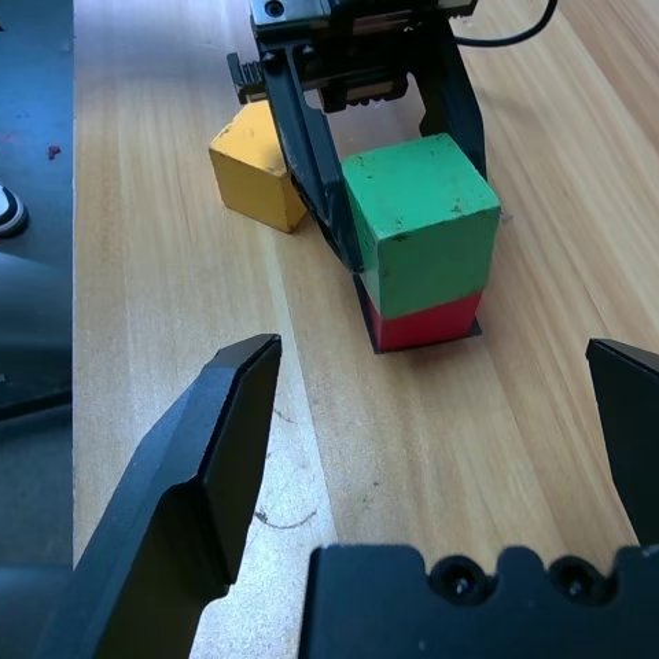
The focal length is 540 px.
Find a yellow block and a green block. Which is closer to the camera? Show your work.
Yellow block: at (251, 175), depth ≈ 23.5 cm
Green block: at (426, 212), depth ≈ 16.0 cm
Depths: 16.0 < 23.5
Answer: green block
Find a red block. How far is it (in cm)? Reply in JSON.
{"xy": [446, 321], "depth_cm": 22.1}
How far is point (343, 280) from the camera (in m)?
0.251
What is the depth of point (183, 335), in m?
0.232
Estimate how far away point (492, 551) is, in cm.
19.6
